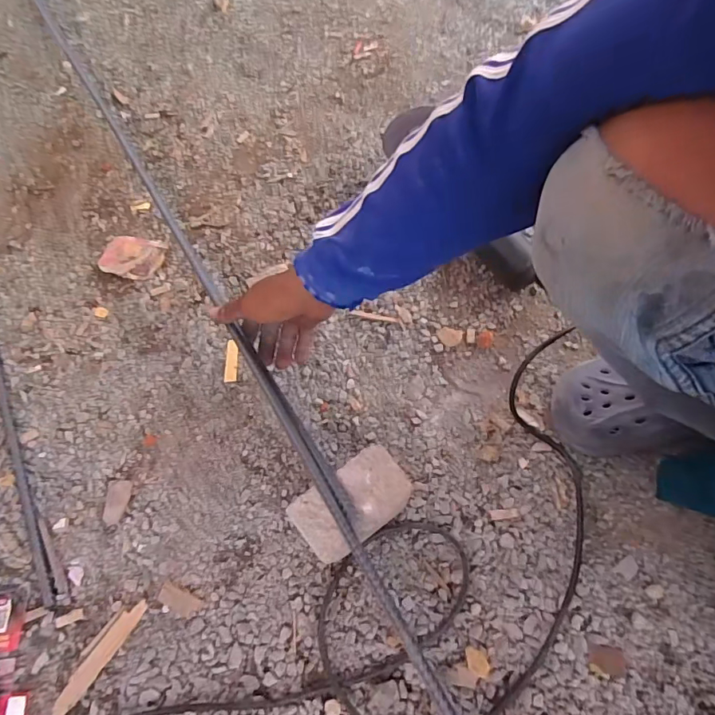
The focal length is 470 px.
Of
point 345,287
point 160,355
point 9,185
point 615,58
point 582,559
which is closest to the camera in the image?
point 615,58

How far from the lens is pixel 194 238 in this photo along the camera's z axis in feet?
2.241

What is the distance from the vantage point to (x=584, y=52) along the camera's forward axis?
219 millimetres

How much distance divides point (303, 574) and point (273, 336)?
0.846ft

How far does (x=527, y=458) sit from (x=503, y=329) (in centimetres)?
16.4

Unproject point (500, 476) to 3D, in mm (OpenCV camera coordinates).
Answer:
(156, 130, 508)

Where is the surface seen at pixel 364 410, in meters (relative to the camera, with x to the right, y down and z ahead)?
(0.008, 0.062, 0.547)

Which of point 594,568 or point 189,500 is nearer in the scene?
point 594,568

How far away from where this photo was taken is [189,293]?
641mm

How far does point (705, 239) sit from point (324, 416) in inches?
16.45

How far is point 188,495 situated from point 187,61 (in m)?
0.787

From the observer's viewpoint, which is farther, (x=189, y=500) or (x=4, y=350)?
(x=4, y=350)

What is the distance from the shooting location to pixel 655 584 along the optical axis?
454 mm

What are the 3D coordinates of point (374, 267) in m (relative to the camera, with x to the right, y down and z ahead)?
(0.015, -0.078, 0.404)

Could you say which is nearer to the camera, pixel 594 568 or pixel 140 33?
pixel 594 568

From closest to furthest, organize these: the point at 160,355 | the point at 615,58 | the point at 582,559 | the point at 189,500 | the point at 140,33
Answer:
the point at 615,58, the point at 582,559, the point at 189,500, the point at 160,355, the point at 140,33

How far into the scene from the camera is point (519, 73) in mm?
263

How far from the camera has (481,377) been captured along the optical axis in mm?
564

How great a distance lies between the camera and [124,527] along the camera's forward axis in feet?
1.654

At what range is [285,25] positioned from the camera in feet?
2.938

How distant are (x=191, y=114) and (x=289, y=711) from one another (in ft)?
2.792

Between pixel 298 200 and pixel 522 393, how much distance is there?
1.399ft

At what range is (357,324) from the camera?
0.601 metres
